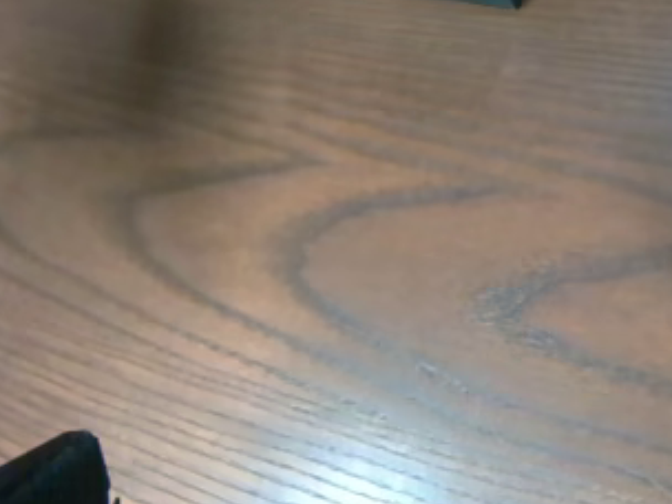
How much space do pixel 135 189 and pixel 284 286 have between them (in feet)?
0.32

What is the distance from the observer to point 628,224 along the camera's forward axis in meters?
0.25

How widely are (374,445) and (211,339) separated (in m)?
0.09

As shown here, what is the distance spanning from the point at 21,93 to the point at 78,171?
0.223ft

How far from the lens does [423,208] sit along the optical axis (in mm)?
288

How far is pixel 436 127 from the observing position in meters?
0.29

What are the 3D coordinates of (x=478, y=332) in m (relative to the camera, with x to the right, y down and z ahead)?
(0.054, 0.030, 0.266)

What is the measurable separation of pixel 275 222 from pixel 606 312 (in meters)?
0.14

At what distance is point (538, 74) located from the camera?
27.9 centimetres

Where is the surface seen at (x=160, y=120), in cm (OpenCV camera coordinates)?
(-8.3, -6.4, 36.0)

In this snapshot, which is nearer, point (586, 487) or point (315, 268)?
point (586, 487)

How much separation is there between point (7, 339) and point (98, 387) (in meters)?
0.06

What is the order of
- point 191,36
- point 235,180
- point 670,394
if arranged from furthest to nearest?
1. point 191,36
2. point 235,180
3. point 670,394

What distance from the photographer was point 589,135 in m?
0.26

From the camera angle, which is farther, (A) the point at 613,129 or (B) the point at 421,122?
(B) the point at 421,122

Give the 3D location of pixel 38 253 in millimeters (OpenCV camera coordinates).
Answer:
(-142, 0, 374)

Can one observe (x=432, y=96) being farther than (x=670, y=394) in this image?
Yes

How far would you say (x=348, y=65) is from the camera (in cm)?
32.0

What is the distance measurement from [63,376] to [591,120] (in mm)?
259

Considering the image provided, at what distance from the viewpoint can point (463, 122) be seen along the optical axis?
0.29 m

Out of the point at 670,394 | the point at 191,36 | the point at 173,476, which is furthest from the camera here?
the point at 191,36

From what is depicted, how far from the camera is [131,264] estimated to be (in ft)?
1.14

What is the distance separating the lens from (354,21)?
1.062ft
